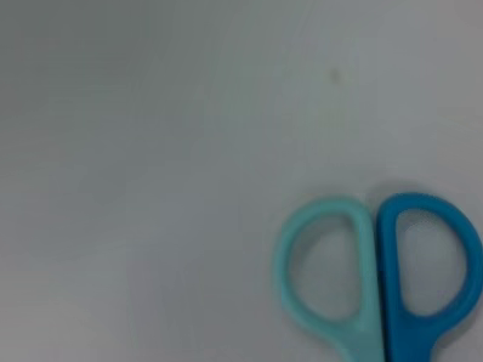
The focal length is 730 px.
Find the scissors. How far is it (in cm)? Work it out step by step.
Pixel: (396, 360)
Edge pixels: (279, 290), (481, 290)
Span in the image = 481 − 279 = 202 px
Physical span ≈ 5.0 cm
Depth = focal length × physical span / span in the image = 730 × 5.0 / 202 = 18.1 cm
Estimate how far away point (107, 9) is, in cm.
20.6
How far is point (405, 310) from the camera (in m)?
0.183
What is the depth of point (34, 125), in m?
0.201
